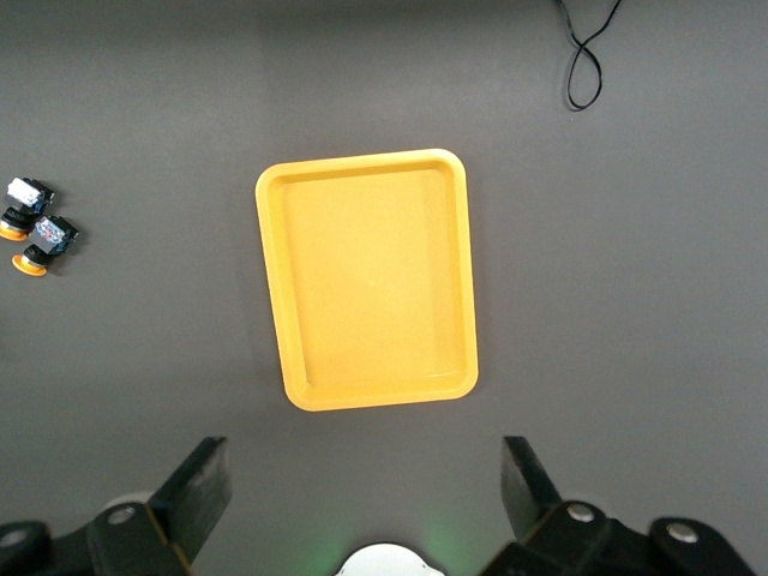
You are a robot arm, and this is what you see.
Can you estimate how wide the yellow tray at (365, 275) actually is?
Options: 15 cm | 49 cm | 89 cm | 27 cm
27 cm
